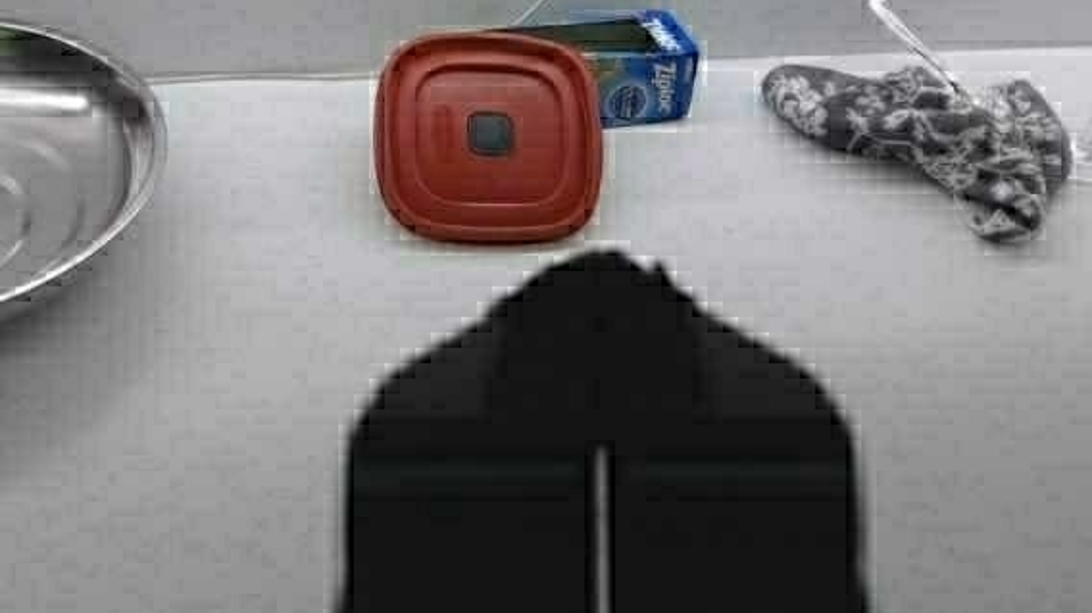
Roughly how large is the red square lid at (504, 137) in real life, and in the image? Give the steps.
Physical size ≈ 13.7 cm
Edges: (375, 137), (600, 137)
Apparent size = 600 − 375 = 225 px
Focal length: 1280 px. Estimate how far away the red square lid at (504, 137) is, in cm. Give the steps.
Distance = focal length × physical size ÷ apparent size = 1280 × 13.7 ÷ 225 = 77.9 cm
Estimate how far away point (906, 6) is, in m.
0.97
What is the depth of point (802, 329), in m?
0.75
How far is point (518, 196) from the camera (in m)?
0.78
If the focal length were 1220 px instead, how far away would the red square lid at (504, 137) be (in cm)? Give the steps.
Distance = focal length × physical size ÷ apparent size = 1220 × 13.7 ÷ 225 = 74.3 cm
